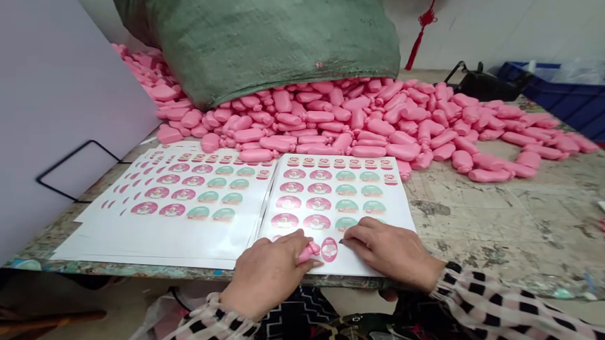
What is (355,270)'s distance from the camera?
0.28m

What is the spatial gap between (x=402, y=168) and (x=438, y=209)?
132mm

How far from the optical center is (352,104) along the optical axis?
1.997 ft

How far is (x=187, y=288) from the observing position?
472 millimetres

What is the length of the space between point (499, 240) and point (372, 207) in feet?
0.75

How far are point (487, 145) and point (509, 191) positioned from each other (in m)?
0.21

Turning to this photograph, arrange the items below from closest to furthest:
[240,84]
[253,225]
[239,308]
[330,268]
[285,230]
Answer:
[239,308] < [330,268] < [285,230] < [253,225] < [240,84]

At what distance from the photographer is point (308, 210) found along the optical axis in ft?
1.24

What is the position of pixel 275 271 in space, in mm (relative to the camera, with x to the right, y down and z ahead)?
(-30, 149, 227)

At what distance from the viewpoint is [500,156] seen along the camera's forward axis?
527 mm

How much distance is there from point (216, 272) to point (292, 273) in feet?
0.50

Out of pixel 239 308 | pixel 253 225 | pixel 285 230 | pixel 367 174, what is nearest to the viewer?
pixel 239 308

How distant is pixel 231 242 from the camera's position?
35.3 cm

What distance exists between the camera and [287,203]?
39.2cm

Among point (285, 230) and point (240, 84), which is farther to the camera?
point (240, 84)

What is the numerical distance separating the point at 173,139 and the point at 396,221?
0.59 meters

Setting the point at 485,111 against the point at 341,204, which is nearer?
the point at 341,204

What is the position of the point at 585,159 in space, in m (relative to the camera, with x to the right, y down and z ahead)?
(0.685, -0.033, 0.508)

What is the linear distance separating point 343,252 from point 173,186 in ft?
1.24

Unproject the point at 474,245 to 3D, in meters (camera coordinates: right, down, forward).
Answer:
(0.289, 0.167, 0.337)

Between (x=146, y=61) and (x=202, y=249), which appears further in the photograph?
(x=146, y=61)

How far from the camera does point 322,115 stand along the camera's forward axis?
0.58 metres

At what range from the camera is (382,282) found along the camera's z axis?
294 mm
